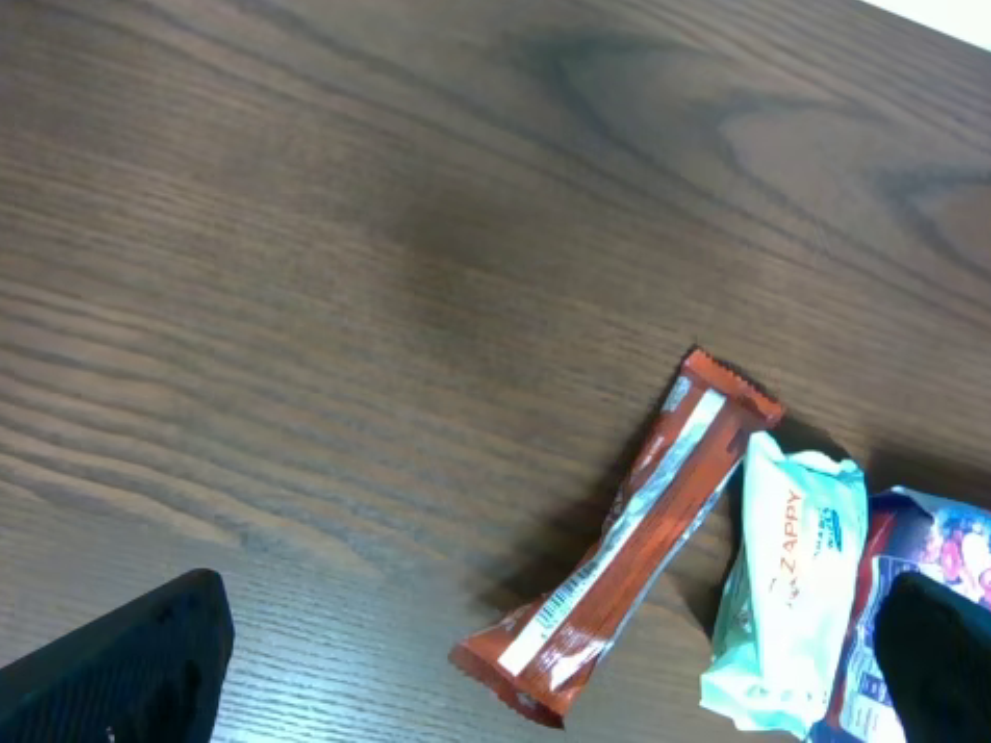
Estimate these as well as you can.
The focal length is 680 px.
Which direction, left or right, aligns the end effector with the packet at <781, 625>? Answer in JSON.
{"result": "right"}
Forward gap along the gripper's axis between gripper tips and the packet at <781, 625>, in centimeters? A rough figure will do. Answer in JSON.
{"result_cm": 12}
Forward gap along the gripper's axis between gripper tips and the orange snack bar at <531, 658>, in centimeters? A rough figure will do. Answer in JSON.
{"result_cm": 11}
